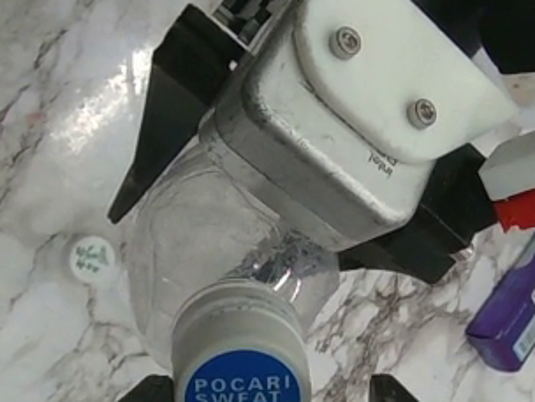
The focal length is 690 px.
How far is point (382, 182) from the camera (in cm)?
13.0
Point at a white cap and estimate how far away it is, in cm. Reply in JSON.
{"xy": [241, 367], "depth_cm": 14.1}
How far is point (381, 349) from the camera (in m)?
0.582
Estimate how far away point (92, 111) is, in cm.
42.0
